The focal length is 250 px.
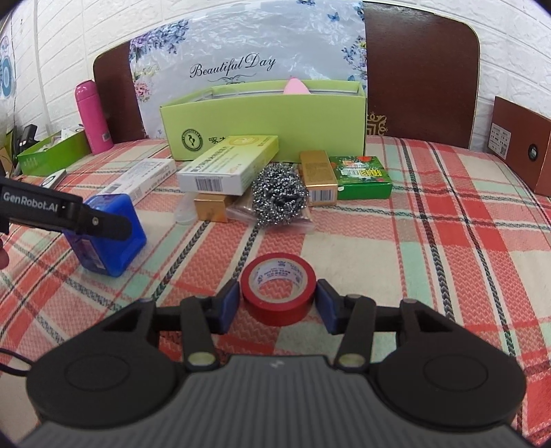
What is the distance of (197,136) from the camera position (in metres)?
0.333

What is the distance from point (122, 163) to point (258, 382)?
473 millimetres

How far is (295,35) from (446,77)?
270 mm

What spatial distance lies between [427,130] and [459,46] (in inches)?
7.03

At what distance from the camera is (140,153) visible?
430 millimetres

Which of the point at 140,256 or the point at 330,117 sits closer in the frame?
the point at 140,256

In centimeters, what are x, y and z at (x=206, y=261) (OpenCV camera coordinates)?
(-5.5, 3.1, 19.6)

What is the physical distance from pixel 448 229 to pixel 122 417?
0.854 feet

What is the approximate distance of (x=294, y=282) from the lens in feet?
0.490

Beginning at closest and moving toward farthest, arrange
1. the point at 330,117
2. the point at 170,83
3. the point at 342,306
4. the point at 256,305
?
the point at 342,306, the point at 256,305, the point at 330,117, the point at 170,83

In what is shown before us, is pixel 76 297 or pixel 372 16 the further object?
pixel 372 16

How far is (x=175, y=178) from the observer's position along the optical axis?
32.2 centimetres

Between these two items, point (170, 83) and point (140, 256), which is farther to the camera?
point (170, 83)

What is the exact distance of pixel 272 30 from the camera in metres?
0.349

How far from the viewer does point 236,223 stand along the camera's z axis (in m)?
0.232

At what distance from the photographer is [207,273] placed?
7.34 inches

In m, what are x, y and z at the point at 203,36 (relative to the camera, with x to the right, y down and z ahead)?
(-0.136, -0.352, 0.374)

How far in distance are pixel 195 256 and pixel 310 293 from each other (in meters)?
0.111

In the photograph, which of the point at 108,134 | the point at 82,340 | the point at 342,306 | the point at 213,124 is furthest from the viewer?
the point at 108,134

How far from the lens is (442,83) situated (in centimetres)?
32.2

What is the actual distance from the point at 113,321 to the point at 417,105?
0.481 metres

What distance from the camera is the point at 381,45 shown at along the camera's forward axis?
0.321m

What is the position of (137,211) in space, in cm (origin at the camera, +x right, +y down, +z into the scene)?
(-16.2, -1.4, 26.9)
